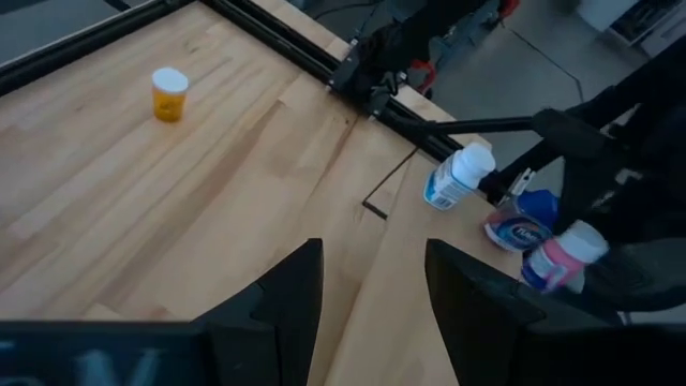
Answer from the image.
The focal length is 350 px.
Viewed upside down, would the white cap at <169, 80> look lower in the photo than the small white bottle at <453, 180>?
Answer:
yes
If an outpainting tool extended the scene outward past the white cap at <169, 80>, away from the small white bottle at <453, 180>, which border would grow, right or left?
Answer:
left
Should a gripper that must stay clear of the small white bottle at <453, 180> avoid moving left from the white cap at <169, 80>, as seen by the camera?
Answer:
no
